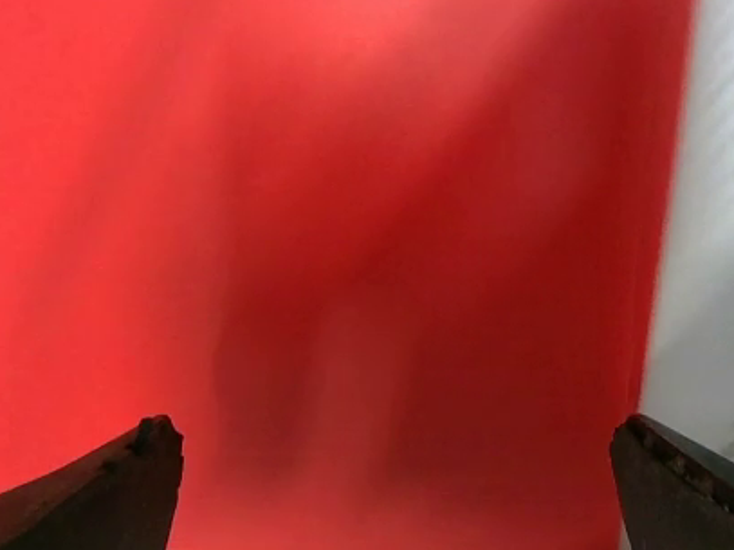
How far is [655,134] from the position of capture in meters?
0.124

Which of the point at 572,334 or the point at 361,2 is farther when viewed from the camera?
the point at 572,334

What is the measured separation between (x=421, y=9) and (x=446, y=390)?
0.265 feet

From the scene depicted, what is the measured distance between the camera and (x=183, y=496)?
196 mm

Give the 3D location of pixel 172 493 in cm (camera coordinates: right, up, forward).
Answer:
(-3.9, -4.4, 14.2)

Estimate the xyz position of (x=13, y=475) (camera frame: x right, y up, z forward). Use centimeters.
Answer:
(-10.2, -5.8, 20.6)

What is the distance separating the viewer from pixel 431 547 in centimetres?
18.6

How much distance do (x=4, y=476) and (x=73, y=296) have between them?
7.6 centimetres

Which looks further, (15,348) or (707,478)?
(15,348)

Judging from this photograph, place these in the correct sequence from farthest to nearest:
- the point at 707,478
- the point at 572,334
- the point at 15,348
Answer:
the point at 15,348
the point at 572,334
the point at 707,478

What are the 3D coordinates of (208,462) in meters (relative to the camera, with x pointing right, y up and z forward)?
(-0.042, -0.049, 0.186)

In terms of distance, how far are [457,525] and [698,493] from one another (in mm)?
89

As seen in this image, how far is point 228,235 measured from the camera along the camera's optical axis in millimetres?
152

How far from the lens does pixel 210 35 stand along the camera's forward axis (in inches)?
5.20

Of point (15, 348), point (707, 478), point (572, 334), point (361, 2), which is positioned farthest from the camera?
point (15, 348)

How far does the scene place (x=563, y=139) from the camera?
12.8 cm

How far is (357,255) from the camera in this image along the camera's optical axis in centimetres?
14.8

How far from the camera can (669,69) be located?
4.67 inches

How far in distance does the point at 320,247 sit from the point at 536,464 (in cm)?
7.3

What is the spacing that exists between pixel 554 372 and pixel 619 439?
0.80 inches

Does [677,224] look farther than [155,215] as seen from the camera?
No

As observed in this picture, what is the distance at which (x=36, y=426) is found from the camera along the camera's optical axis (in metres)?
0.192

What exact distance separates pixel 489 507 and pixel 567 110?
10.0 cm
